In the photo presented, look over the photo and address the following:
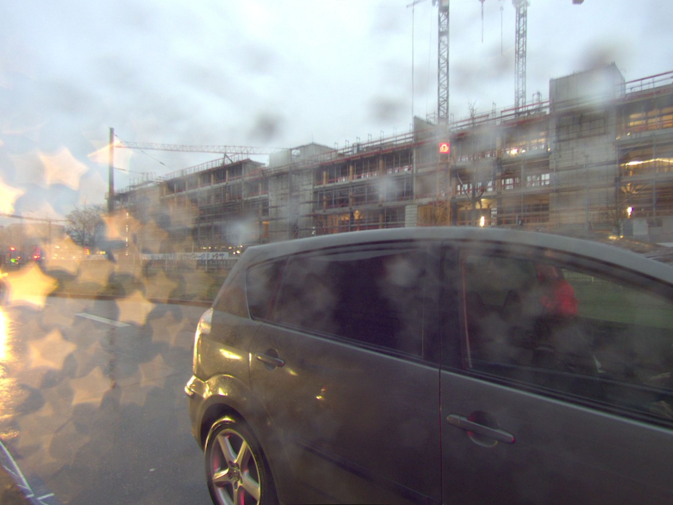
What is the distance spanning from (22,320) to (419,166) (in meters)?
47.8

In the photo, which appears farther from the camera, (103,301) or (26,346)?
(103,301)

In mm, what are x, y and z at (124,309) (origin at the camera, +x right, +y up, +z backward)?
(-5879, -1548, -11770)

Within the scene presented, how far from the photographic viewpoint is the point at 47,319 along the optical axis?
10.3m

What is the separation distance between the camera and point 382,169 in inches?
2238

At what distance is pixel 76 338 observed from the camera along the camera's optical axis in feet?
25.2

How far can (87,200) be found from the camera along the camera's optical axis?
1208 inches

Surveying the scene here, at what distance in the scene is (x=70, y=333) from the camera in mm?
8158

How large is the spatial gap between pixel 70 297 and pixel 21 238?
37.5m

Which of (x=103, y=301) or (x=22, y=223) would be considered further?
(x=22, y=223)

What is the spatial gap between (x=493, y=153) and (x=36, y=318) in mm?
11639

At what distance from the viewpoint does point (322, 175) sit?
67.6m

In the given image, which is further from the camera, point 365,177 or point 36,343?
point 365,177

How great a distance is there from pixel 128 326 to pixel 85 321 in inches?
58.4

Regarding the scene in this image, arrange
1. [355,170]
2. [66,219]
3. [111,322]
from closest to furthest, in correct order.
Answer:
[111,322], [66,219], [355,170]

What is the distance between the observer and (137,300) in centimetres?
1379

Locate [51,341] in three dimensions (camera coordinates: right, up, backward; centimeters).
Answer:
(-501, -153, -750)

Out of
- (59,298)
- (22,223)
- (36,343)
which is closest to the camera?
(36,343)

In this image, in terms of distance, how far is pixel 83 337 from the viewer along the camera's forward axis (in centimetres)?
810

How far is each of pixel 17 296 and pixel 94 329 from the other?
10812 mm

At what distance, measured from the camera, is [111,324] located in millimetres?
9331

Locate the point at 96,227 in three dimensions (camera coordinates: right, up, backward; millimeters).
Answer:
(-17377, 1763, -30863)

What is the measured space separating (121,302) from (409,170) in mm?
44784
